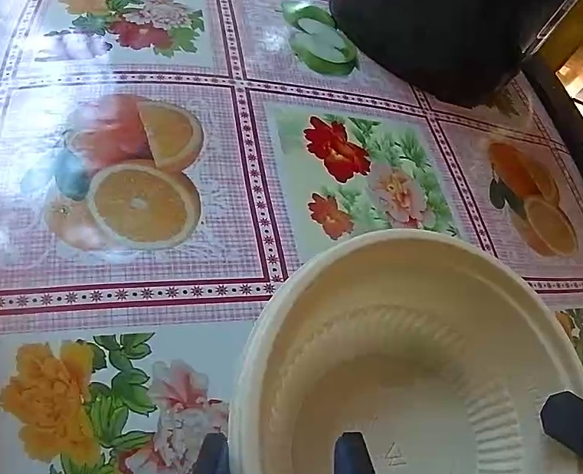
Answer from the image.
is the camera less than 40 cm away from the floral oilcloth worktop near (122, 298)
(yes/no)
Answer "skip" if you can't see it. Yes.
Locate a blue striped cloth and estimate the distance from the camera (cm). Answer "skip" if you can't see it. skip
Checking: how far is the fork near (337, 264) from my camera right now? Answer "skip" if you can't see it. skip
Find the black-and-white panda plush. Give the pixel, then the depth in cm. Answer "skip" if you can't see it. skip
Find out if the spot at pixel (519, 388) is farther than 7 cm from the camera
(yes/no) Yes.
